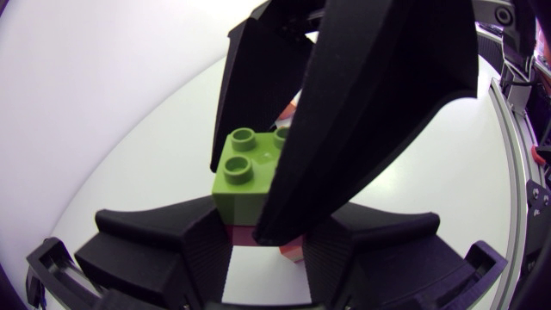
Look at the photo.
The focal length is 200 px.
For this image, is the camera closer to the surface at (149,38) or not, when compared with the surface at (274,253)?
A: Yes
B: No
B
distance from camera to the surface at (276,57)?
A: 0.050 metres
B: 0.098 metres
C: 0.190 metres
B
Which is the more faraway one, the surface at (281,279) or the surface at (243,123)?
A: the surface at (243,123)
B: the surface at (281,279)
B
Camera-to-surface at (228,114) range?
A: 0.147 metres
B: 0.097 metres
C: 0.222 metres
B
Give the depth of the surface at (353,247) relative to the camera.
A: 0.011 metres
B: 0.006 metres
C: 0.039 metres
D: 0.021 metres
C
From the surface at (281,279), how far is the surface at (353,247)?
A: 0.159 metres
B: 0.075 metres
A
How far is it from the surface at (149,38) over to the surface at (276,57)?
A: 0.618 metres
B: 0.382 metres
A
